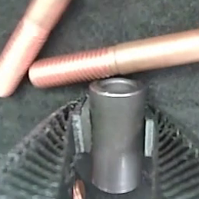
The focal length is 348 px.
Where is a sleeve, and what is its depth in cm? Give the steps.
Pixel: (114, 145)
Edge pixels: (116, 78), (116, 193)
Apparent size = 193 - 78 = 115 px
Physical size: about 3.8 cm
Distance from the camera = focal length * physical size / apparent size = 348 * 3.8 / 115 = 11.5 cm
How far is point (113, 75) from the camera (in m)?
0.117
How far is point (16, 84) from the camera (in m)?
0.122
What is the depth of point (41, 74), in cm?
11.8
